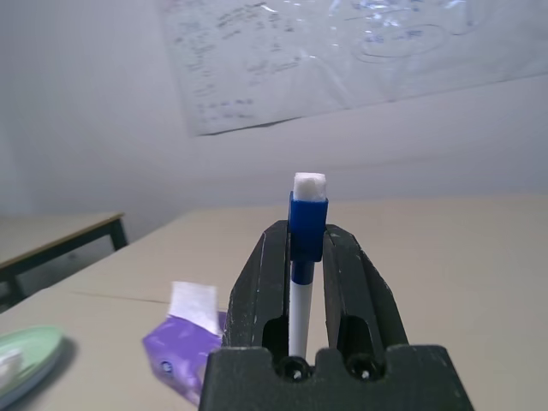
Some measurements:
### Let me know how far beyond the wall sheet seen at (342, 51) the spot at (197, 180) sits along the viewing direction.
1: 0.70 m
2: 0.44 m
2

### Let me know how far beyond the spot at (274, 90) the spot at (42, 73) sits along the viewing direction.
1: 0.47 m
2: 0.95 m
1

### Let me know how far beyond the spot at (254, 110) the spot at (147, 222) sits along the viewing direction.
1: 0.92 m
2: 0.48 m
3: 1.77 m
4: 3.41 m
2

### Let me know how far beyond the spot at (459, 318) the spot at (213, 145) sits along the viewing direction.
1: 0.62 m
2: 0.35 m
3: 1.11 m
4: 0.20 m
3

